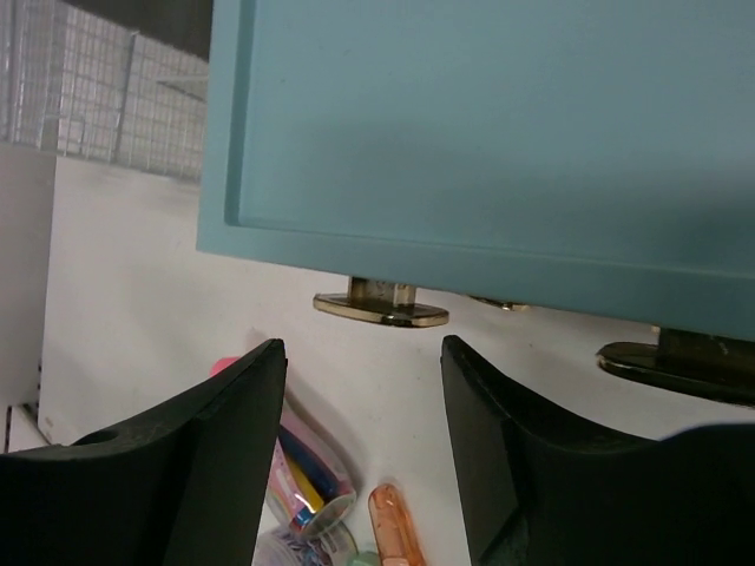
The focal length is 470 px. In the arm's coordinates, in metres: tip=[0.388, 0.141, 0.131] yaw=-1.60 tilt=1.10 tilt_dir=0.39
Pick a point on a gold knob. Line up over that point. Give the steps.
Gold knob: at (373, 301)
Spot straight below the gripper: (501, 337)
Offset right in the image ≈ 0.017 m, after correcting for the viewing angle (in raw pixels, the point is left of the landing spot)
Offset up in the image ≈ 0.013 m
Image right, in the arm's axes = (cos(yaw), sin(yaw)) = (cos(-1.60), sin(-1.60)) = (-0.029, -1.000)
Image up, in the arm's axes = (-sin(yaw), cos(yaw)) = (1.000, -0.029)
Move = offset right × image right + offset up × image up = 0.017 × (-0.029, -1.000) + 0.013 × (1.000, -0.029) = (0.013, -0.017) m
New position = tip + move = (0.388, 0.141) + (0.013, -0.017) = (0.401, 0.124) m
Length of the move = √(0.013² + (-0.017)²) = 0.021 m
Lined up already (within 0.02 m)? 0.021 ≥ 0.02, so no
